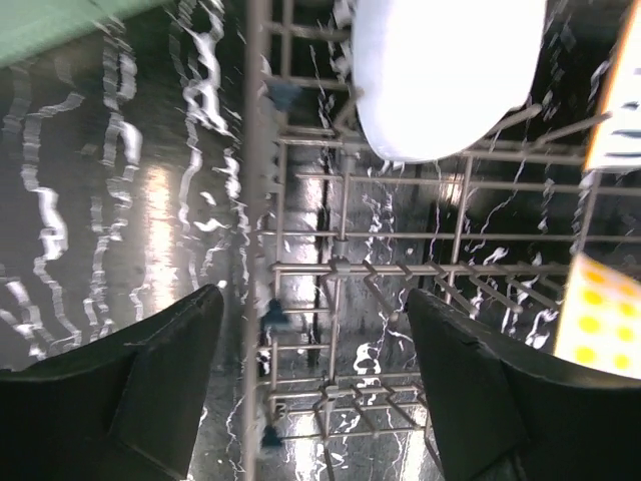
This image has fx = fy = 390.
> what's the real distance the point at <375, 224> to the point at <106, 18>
23.0 centimetres
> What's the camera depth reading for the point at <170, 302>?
30.4 centimetres
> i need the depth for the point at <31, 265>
27.9 centimetres
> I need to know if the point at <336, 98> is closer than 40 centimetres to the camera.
yes
